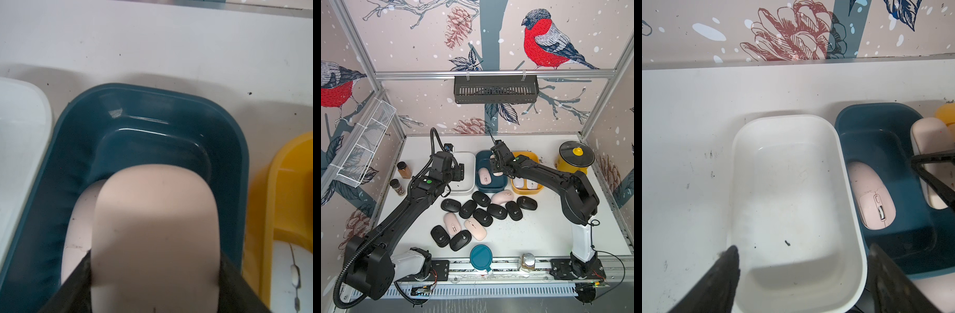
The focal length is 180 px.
the bare white box near x=786, y=173 lateral side: left
